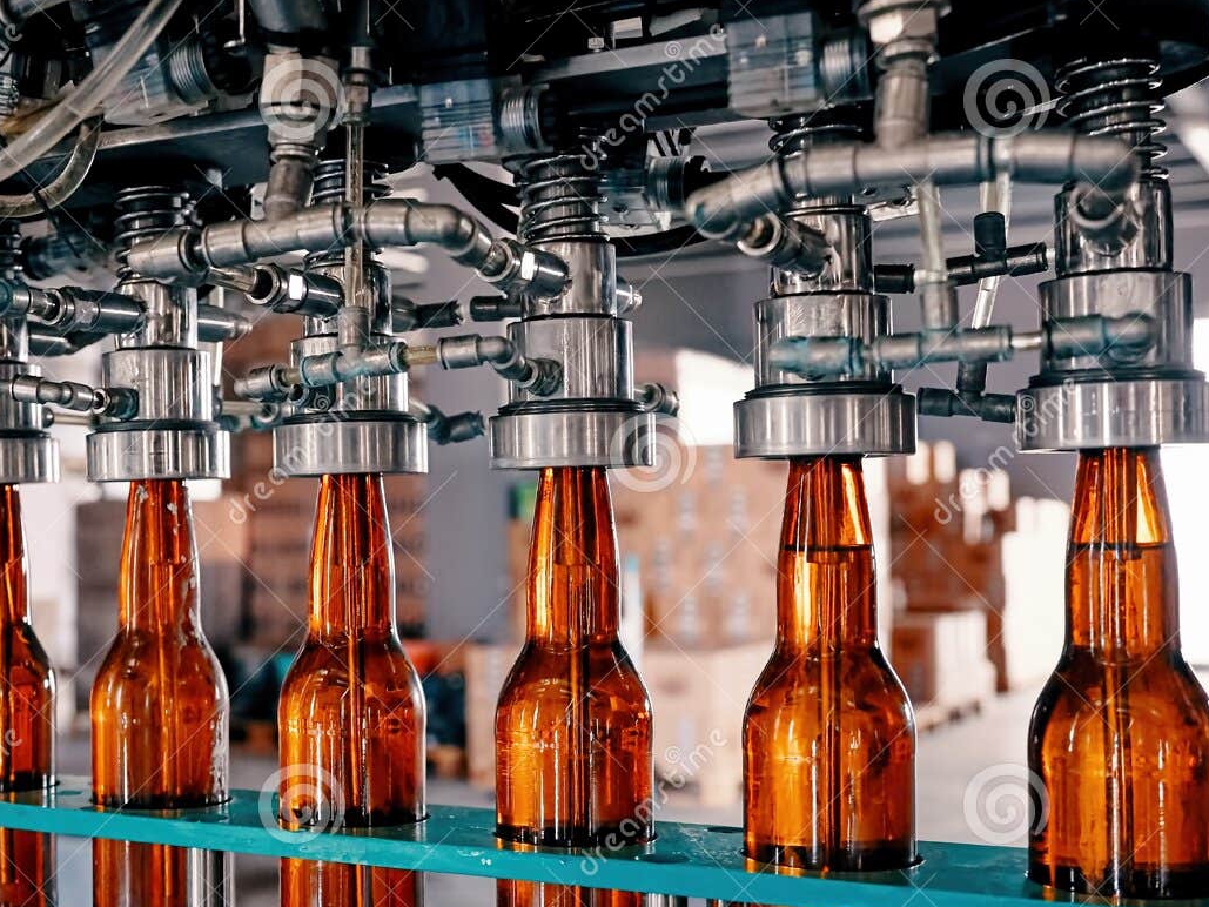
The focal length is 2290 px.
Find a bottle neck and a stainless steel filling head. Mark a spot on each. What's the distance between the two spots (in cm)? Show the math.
Bottle neck: pixel (1122, 558), depth ≈ 75.1 cm
Stainless steel filling head: pixel (1117, 411), depth ≈ 71.5 cm
Offset in the image plane ≈ 4.6 cm
Depth offset = 75.1 - 71.5 = 3.6 cm
Straight-line distance = sqrt(offset in the image plane^2 + depth offset^2) = sqrt(4.6^2 + 3.6^2) = 5.8 cm
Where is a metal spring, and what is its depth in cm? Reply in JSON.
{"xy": [1116, 103], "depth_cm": 71.5}
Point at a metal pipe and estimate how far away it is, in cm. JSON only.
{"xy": [913, 165], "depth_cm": 65.3}
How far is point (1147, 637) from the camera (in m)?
0.761
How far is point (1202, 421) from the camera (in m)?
0.719
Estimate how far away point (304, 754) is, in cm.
88.0
